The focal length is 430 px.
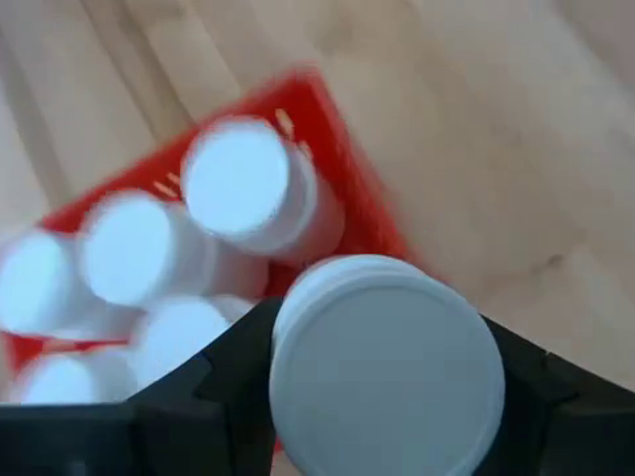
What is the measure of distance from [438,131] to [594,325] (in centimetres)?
10.9

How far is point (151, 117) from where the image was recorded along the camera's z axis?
246mm

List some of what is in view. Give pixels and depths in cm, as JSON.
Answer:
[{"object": "round cap", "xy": [384, 364], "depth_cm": 6.4}]

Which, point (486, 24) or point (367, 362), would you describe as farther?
point (486, 24)

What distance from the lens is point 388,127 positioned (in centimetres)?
21.1

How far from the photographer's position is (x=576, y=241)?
182 mm

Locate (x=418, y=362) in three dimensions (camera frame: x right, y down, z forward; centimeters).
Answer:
(1.5, 1.9, 6.4)

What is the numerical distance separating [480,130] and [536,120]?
24 millimetres

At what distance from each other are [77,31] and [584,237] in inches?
12.20

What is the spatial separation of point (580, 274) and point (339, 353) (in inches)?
6.24

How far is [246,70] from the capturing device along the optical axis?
236 mm

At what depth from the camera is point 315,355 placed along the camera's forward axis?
64 mm

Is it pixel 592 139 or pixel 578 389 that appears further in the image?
pixel 592 139

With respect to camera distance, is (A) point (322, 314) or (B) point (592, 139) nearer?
(A) point (322, 314)

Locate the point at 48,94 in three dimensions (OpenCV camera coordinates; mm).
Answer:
(-170, -90, 270)

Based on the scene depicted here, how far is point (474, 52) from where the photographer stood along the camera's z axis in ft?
0.678

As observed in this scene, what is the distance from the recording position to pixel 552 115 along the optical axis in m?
0.193

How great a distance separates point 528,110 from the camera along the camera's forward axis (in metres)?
0.196
